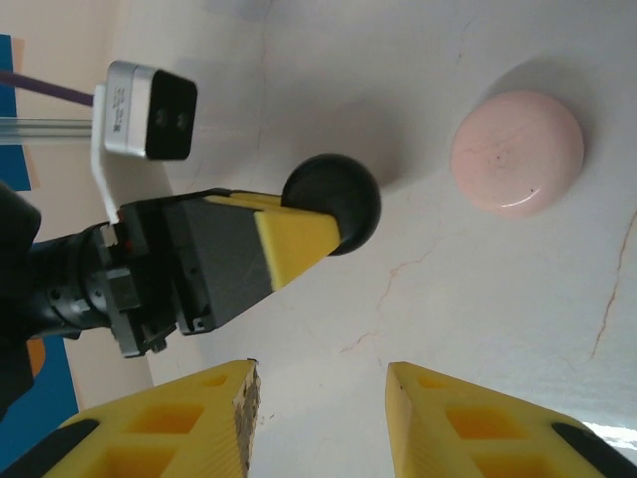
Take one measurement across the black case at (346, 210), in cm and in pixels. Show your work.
Real size ≈ 4.8 cm
Edges: (302, 164), (371, 236)
Size in pixels = √((371 − 302)² + (236 − 164)²) = 100 px
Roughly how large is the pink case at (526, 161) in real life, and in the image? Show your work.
Real size ≈ 4.7 cm
Edges: (474, 109), (561, 196)
Size in pixels = √((561 − 474)² + (196 − 109)²) = 123 px
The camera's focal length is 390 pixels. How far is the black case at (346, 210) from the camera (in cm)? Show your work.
Depth = focal length × real size / size in pixels = 390 × 4.8 / 100 = 18.7 cm
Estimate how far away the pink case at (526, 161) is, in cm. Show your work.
Depth = focal length × real size / size in pixels = 390 × 4.7 / 123 = 14.9 cm
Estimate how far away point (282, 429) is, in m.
0.37
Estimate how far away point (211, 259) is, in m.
0.17
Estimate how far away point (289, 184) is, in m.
0.19
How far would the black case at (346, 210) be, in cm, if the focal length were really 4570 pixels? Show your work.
Depth = focal length × real size / size in pixels = 4570 × 4.8 / 100 = 219.4 cm
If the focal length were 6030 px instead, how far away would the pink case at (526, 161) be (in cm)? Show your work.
Depth = focal length × real size / size in pixels = 6030 × 4.7 / 123 = 230.4 cm
